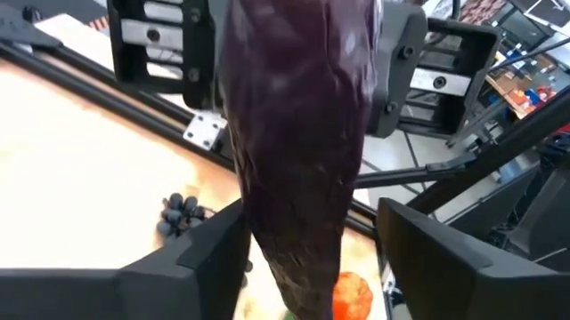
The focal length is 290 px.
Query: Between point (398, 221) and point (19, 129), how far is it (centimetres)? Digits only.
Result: 47.8
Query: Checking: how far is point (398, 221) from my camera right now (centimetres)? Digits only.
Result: 8.9
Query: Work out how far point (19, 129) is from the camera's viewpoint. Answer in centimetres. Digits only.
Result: 37.0
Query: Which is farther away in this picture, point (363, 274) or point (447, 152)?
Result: point (447, 152)
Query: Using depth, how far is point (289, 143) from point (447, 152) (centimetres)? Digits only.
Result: 467.0
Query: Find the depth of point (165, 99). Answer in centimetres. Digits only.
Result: 52.0
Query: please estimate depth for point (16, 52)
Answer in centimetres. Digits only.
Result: 42.5
